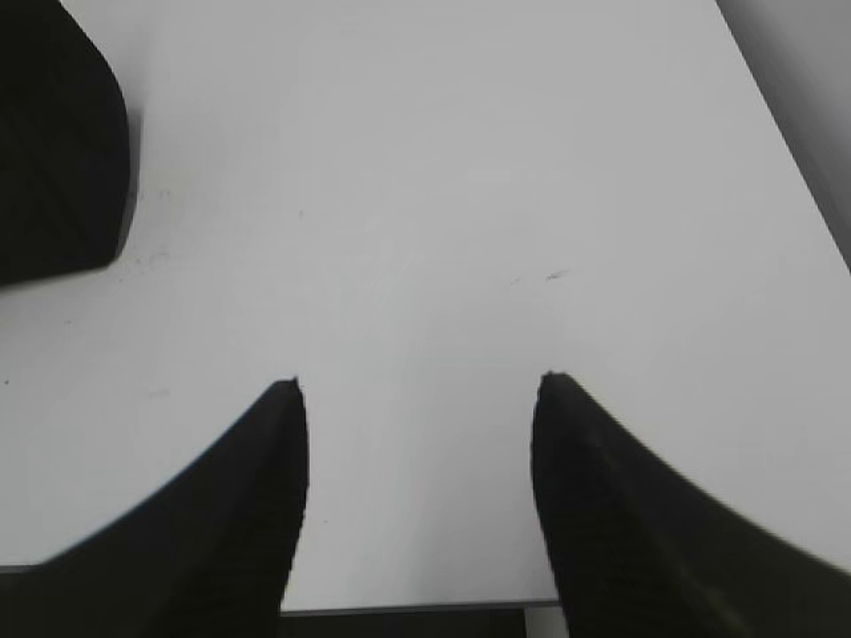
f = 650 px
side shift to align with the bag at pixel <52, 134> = left by 196 millimeters
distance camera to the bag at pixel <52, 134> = 357 millimeters
